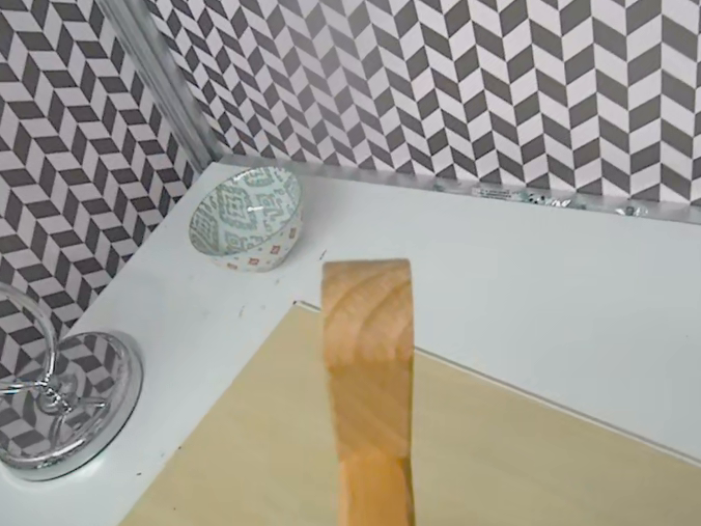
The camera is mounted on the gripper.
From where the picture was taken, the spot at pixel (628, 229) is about 59.4 cm away.
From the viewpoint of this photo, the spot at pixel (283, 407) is 55.6 cm away.
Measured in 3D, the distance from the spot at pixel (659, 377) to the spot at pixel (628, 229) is 14.2 cm.
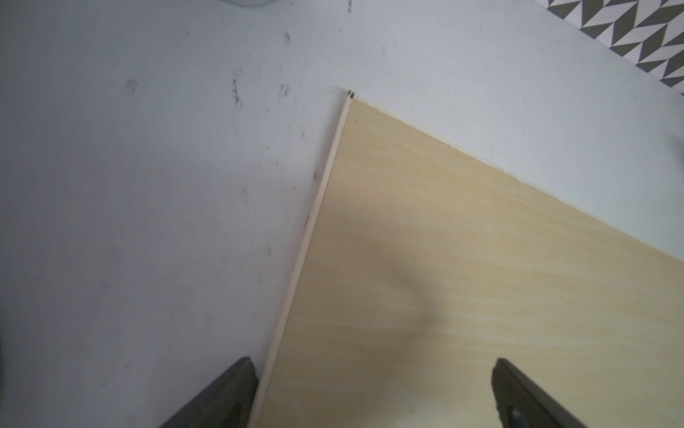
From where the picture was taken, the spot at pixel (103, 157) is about 10.0 cm away.
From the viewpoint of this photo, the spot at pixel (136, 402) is 8.9 cm away.
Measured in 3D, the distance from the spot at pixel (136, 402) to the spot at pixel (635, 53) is 53.2 cm.
